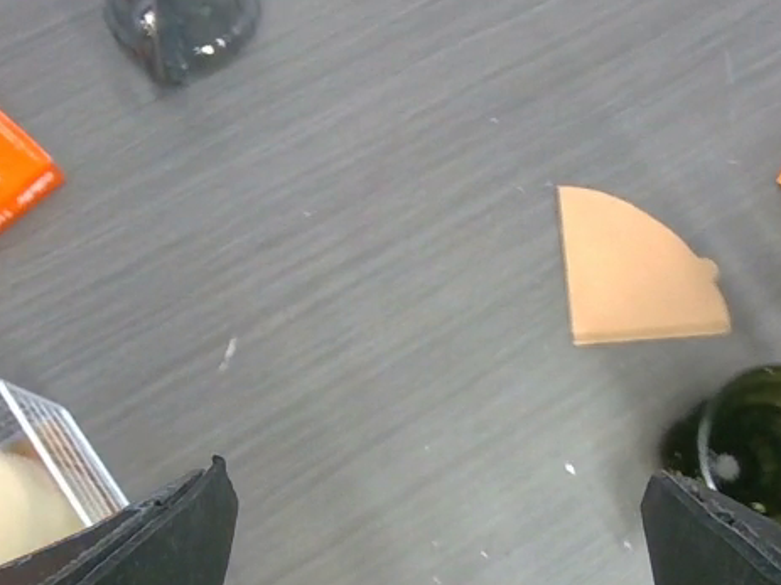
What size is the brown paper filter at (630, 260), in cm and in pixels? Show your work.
Real span ≈ 9.6 cm
Edge pixels: (566, 267), (695, 255)
Apparent span = √((695 − 566)² + (267 − 255)²) = 130 px
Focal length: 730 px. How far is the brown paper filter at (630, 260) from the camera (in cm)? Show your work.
Distance = focal length × real span ÷ apparent span = 730 × 9.6 ÷ 130 = 53.9 cm
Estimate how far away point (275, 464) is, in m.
0.476
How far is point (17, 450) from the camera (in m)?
0.447
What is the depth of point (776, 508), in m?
0.457
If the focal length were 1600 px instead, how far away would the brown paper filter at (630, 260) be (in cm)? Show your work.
Distance = focal length × real span ÷ apparent span = 1600 × 9.6 ÷ 130 = 118.2 cm
